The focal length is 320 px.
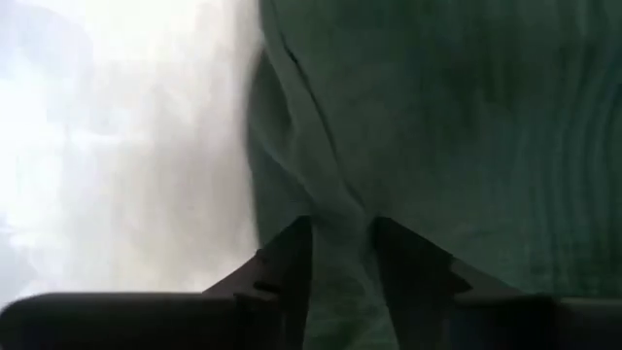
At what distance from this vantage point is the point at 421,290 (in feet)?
0.224

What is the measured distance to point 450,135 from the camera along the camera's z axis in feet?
0.343

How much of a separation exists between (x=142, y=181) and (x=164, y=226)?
16mm

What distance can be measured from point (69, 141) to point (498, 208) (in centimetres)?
14.1

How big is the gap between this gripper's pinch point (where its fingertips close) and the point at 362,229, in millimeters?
8

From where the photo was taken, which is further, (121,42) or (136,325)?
(121,42)

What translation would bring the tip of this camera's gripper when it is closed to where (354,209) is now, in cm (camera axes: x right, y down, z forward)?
(0.3, -0.8, -0.6)

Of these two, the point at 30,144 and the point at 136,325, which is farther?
the point at 30,144

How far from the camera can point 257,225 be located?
99 millimetres

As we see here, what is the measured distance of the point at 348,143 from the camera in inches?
4.06

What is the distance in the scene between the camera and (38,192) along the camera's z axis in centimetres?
9.7

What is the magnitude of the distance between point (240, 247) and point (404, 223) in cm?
5.4

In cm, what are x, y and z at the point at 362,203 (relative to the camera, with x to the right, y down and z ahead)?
(1.7, 0.9, 10.4)

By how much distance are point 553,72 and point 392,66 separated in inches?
2.23

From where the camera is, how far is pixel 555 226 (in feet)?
0.353

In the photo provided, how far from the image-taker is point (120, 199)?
10.0 cm

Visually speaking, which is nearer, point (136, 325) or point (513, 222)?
point (136, 325)

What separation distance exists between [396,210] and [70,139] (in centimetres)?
10.6

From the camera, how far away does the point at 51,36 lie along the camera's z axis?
0.314 ft

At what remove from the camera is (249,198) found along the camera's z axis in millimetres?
98

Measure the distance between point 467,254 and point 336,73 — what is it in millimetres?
75

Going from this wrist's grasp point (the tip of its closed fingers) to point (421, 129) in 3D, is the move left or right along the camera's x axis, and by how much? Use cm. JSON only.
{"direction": "right", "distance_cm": 2.5}

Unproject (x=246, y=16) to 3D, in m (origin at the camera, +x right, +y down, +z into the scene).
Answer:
(-0.021, -0.050, 0.098)

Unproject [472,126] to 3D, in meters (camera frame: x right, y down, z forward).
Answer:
(0.053, -0.017, 0.105)
